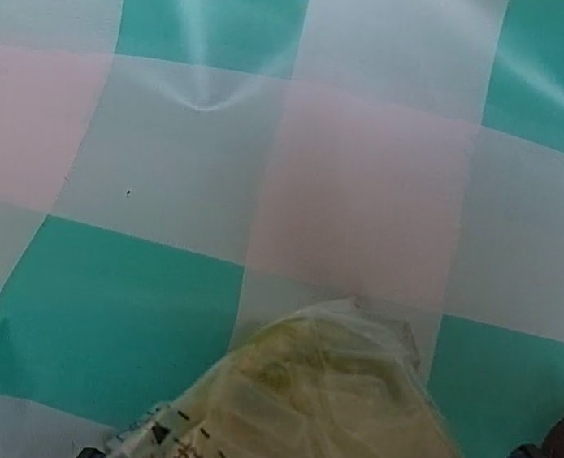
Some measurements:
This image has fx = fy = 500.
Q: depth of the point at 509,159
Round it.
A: 14 cm
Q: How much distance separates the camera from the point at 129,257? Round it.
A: 13 cm
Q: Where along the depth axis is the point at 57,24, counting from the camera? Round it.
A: 14 cm
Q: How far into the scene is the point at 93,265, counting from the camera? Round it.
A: 12 cm
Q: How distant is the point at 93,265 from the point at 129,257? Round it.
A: 1 cm
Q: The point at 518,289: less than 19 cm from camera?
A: yes
